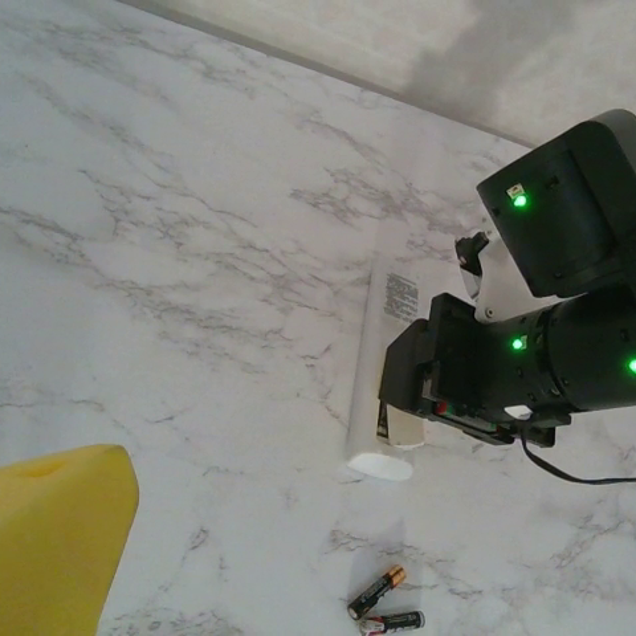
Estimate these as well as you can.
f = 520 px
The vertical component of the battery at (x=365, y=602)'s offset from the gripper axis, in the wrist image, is 234mm down.
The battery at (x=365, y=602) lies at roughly 314mm from the camera.
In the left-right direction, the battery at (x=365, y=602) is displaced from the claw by 19mm to the left.
